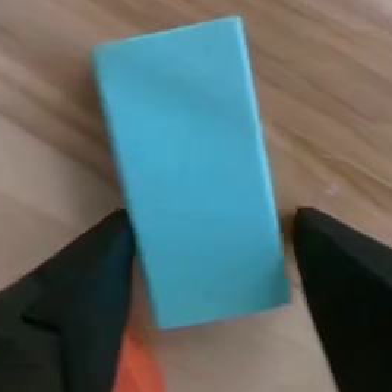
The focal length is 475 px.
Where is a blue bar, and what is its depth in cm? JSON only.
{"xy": [192, 167], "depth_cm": 9.6}
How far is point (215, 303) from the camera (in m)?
0.099
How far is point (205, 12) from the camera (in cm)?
10.6
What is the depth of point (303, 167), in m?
0.112
